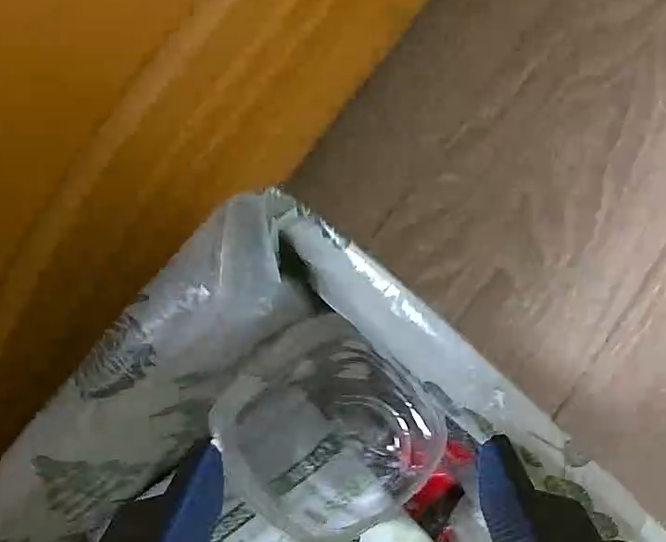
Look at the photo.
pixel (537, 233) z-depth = 323 millimetres
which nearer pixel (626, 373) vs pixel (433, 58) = pixel (626, 373)
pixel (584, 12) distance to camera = 340 millimetres
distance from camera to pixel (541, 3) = 348 millimetres
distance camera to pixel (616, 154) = 318 millimetres
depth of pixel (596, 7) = 338 millimetres
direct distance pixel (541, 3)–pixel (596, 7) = 39 millimetres
